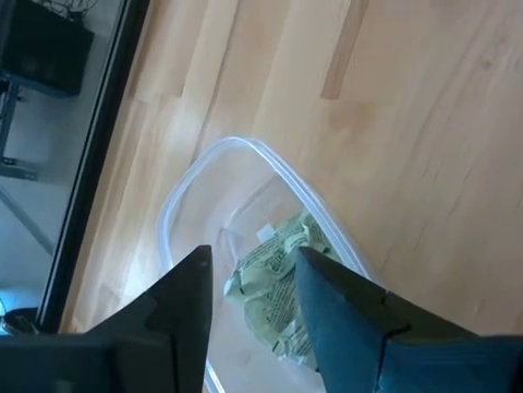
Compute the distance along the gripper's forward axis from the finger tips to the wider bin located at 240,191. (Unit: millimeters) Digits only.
128

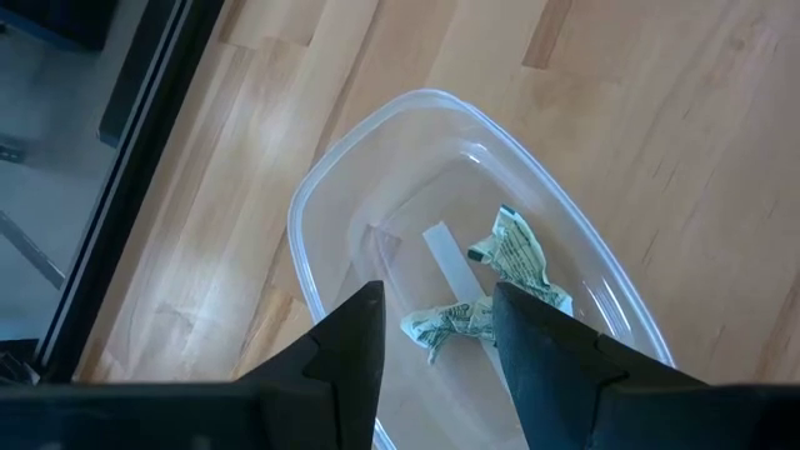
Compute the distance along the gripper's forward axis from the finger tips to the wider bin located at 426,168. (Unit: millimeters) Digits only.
95

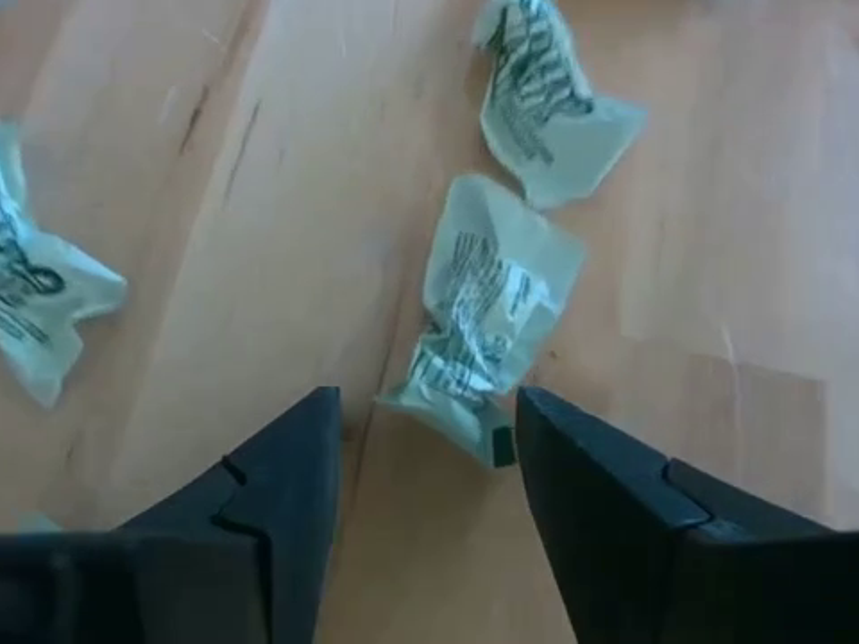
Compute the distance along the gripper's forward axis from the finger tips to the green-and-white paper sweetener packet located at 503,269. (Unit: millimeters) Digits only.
16

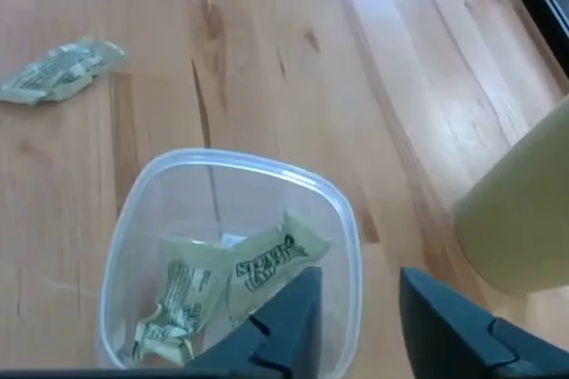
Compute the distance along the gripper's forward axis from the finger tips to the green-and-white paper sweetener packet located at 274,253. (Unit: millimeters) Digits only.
62

